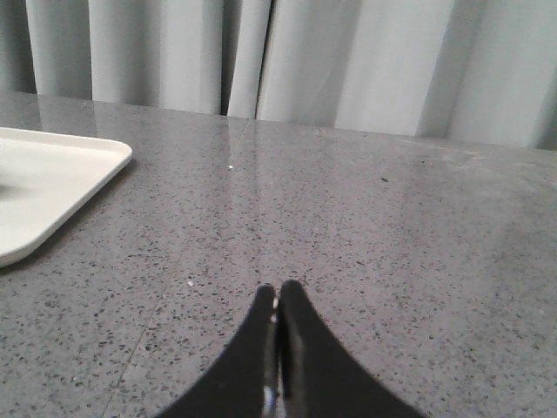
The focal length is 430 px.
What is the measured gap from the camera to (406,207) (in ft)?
1.297

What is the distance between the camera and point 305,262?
0.295 meters

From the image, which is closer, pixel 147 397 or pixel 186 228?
pixel 147 397

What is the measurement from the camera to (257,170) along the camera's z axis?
1.463ft

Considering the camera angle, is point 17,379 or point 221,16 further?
point 221,16

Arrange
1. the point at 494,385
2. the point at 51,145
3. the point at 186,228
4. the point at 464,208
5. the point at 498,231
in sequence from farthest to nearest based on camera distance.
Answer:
the point at 51,145 → the point at 464,208 → the point at 498,231 → the point at 186,228 → the point at 494,385

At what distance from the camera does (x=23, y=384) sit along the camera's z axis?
18.7 centimetres

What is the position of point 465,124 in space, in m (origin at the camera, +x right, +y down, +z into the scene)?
(0.285, -0.111, 0.649)

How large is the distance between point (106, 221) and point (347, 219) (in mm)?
191

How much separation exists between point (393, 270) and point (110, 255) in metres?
0.190

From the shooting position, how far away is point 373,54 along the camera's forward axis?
2.002 ft

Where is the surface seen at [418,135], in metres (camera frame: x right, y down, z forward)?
(0.208, -0.093, 0.629)

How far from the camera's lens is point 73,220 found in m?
0.314

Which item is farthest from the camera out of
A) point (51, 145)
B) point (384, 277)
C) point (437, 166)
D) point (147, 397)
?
point (437, 166)

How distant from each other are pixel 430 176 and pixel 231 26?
13.25 inches

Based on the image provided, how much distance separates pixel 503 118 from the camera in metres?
0.626

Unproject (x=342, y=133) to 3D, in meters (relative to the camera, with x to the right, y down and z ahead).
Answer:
(0.093, -0.092, 0.600)

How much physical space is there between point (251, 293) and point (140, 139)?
30.0cm

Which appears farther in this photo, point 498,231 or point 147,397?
point 498,231

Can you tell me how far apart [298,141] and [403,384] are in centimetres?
37.6

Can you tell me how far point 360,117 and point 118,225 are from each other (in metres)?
0.439

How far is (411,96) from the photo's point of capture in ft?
1.998

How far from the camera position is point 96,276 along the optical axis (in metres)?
0.258
